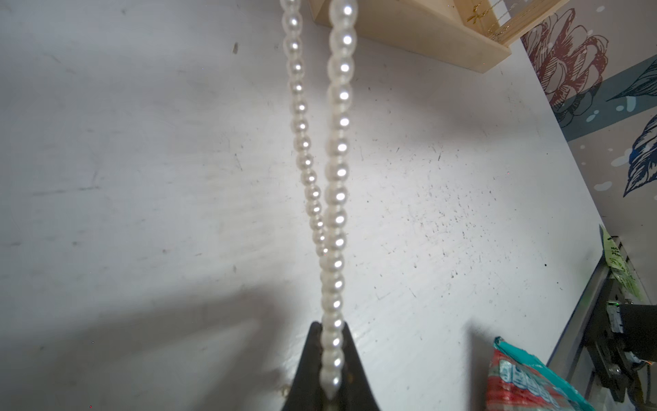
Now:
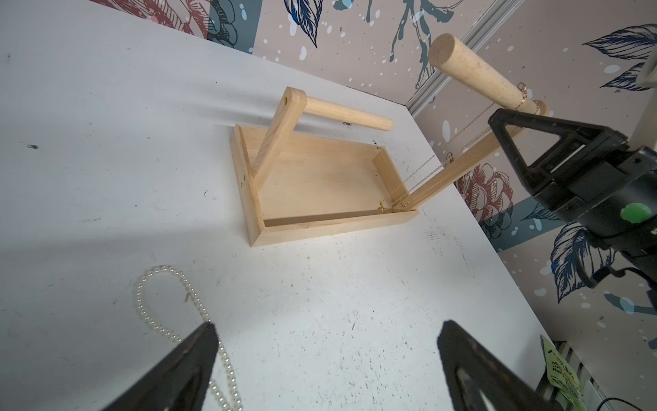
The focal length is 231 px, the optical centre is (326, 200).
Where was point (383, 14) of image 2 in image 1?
out of view
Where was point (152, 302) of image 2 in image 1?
[186, 35]
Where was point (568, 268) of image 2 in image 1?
[653, 156]
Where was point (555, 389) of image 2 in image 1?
[610, 270]
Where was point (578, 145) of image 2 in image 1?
moved
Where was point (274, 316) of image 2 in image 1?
[352, 114]
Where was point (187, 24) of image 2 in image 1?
out of view
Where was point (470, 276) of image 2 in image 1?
[544, 152]
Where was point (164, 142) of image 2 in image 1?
out of view
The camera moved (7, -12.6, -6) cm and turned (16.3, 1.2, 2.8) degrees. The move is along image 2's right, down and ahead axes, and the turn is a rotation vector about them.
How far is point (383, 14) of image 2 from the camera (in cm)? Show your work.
Match in image 1: out of view, so can't triangulate
Depth ≈ 54.0 cm
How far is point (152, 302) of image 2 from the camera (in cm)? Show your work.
Match in image 1: (186, 35)
Lens distortion: small, but non-square pixels can throw off triangulation
Depth ≈ 20.2 cm
